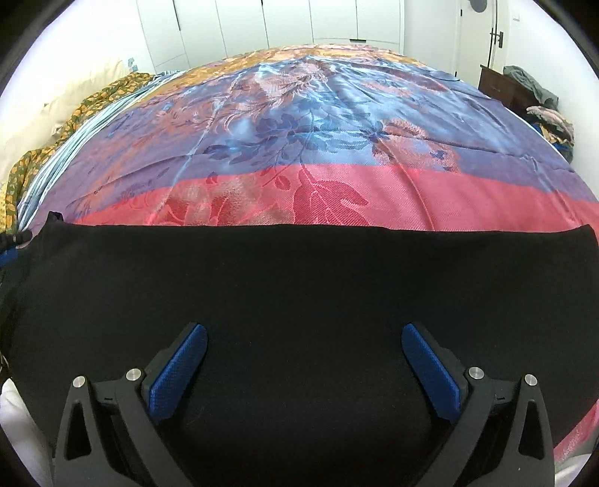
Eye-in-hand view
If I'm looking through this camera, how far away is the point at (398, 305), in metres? 0.107 meters
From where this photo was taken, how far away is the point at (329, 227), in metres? 0.134 meters
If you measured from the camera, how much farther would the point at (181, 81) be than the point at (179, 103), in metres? 0.315 meters
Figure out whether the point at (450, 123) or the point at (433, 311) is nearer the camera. the point at (433, 311)
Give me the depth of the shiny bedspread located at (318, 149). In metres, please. 0.192 meters
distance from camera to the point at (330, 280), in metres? 0.117 meters
